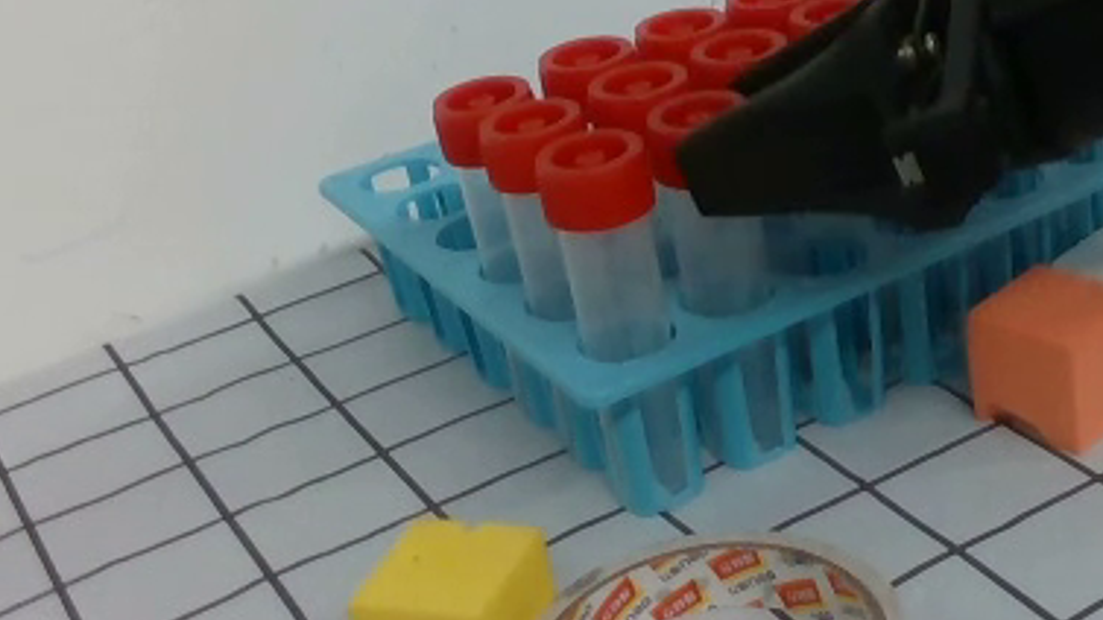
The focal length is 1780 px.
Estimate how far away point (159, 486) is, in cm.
55.1
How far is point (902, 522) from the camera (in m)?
0.475
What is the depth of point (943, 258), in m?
0.508
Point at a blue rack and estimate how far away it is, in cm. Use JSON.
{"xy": [870, 320], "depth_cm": 51.6}
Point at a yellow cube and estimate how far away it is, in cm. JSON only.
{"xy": [454, 595], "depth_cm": 41.5}
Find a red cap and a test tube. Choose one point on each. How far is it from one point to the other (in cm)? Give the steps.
Red cap: at (592, 174), depth: about 44.5 cm
Test tube: at (519, 130), depth: about 48.7 cm
Offset in the image plane: about 2.8 cm
Depth offset = 48.7 - 44.5 = 4.2 cm
Straight-line distance = sqrt(offset in the image plane^2 + depth offset^2) = sqrt(2.8^2 + 4.2^2) = 5.0 cm
